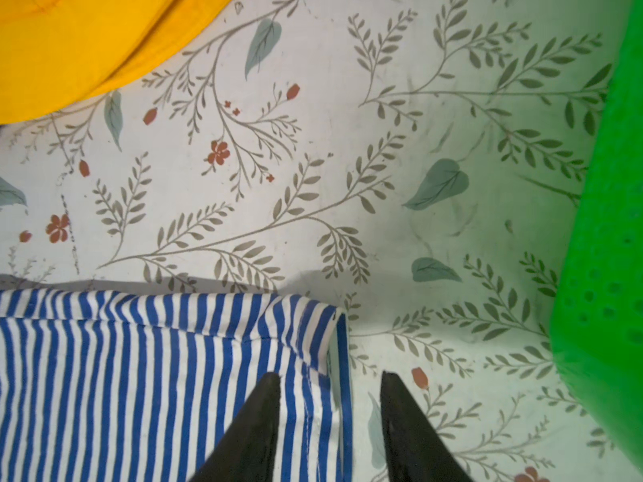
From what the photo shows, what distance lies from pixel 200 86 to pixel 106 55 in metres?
0.06

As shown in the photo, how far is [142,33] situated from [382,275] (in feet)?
0.58

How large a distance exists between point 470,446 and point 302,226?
4.99 inches

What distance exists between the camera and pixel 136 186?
15.9 centimetres

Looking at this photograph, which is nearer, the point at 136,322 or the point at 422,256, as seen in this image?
the point at 422,256

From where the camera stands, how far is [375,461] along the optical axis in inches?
5.21

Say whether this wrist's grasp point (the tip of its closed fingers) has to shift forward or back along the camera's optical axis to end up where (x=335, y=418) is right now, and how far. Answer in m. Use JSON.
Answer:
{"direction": "forward", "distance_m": 0.036}

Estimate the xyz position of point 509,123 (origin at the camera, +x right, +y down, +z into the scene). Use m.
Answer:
(0.091, -0.053, 0.126)

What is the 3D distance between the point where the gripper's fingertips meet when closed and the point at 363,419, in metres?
0.05

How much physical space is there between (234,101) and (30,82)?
12.5cm

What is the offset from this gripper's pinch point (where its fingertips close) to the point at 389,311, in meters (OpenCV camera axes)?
(0.030, -0.017, 0.037)

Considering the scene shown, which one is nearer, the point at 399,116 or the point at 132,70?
the point at 399,116

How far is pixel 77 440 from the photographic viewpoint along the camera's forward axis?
0.524 feet

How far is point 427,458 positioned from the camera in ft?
0.20

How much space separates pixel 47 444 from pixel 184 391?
9.1 cm

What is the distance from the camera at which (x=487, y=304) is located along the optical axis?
12.5 centimetres

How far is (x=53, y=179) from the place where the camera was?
0.17 m

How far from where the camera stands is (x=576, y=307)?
97 mm

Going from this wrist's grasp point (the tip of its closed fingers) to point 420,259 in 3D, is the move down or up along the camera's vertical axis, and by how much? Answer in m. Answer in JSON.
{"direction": "up", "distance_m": 0.041}

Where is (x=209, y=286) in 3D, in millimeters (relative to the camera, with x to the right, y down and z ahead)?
(-61, 23, 150)

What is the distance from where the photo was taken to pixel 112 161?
162 millimetres

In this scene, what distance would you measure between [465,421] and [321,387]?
0.07 metres

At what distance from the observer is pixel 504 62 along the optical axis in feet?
0.42

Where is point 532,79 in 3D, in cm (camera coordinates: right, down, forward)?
(10.1, -7.2, 12.4)
